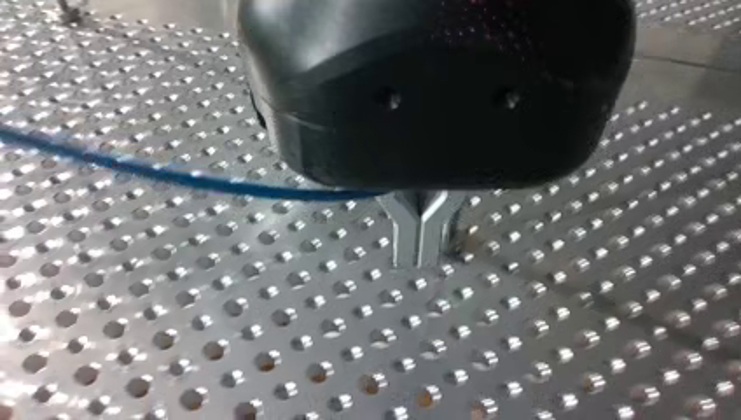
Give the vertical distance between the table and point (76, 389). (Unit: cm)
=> 0.0 cm.
